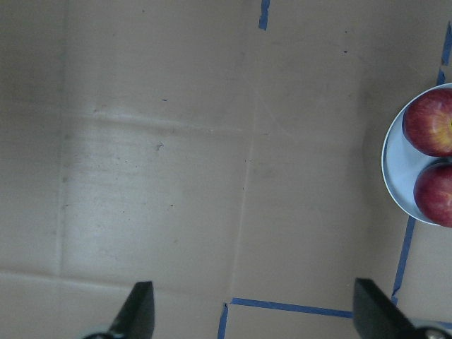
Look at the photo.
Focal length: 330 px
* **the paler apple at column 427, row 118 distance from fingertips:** 30.8 cm
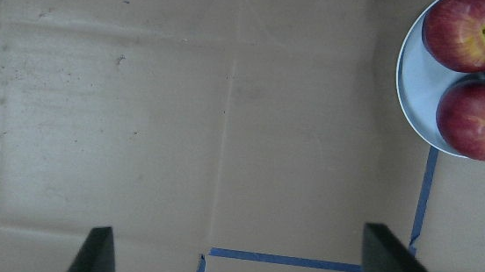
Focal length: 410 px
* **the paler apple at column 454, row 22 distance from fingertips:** 30.8 cm
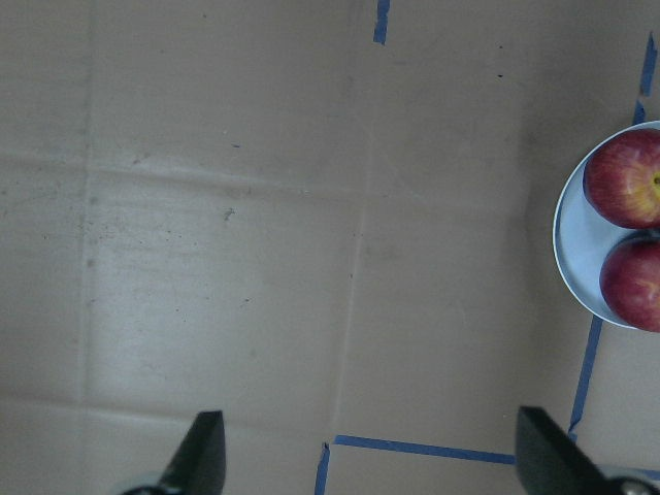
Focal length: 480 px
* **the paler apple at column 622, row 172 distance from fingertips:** 30.7 cm
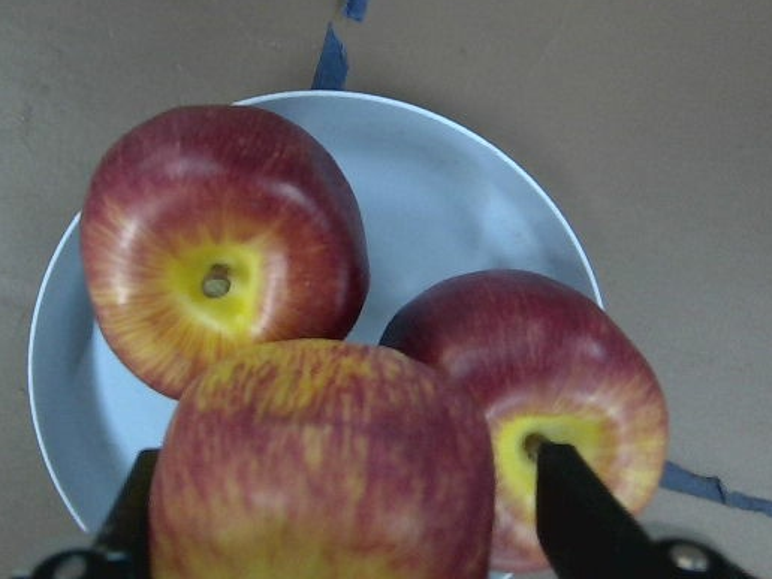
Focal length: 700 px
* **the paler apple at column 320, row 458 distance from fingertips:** 4.7 cm
